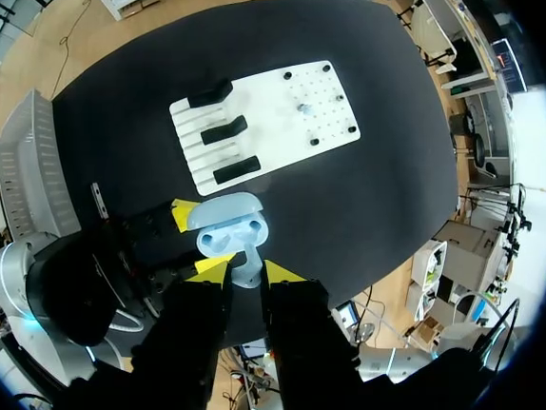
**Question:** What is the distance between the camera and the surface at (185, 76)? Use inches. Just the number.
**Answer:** 10.0

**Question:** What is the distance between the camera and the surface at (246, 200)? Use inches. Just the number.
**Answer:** 4.7

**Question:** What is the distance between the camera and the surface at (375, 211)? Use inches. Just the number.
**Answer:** 14.5

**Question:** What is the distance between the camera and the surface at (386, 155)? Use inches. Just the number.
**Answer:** 13.9

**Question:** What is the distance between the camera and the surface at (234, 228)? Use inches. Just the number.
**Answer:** 5.1

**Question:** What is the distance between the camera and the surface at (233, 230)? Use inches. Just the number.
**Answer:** 5.1

